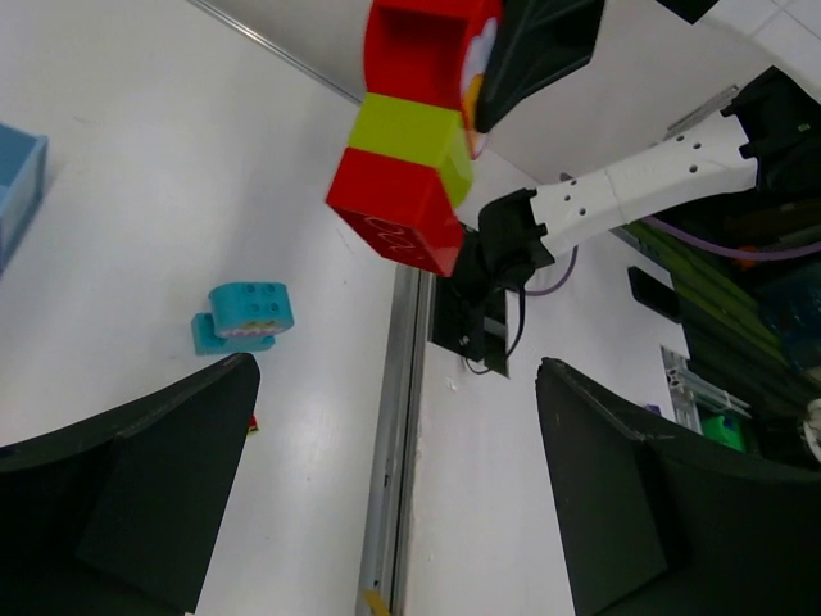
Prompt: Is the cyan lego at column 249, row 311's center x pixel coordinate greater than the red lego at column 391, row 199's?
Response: no

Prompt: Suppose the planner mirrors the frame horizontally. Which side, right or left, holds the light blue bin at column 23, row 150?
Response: right

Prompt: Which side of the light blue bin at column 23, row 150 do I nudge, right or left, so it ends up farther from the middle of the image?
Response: right

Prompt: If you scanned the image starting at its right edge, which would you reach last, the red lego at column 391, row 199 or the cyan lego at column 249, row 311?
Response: the cyan lego

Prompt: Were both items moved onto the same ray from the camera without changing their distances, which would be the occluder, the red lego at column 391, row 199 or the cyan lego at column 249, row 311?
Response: the red lego

